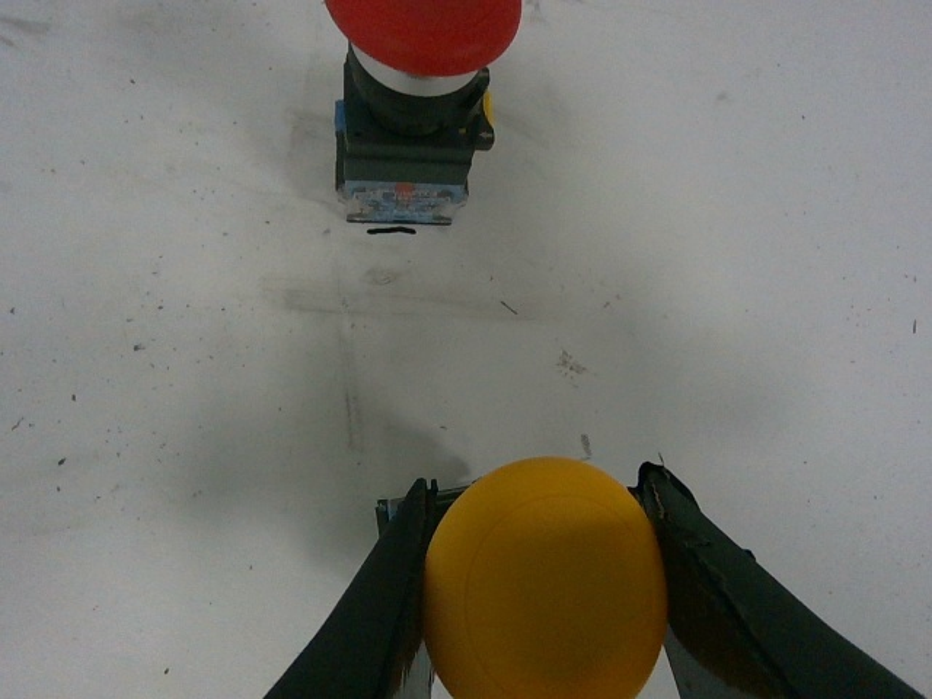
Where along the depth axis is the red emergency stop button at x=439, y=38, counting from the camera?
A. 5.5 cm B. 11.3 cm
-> B
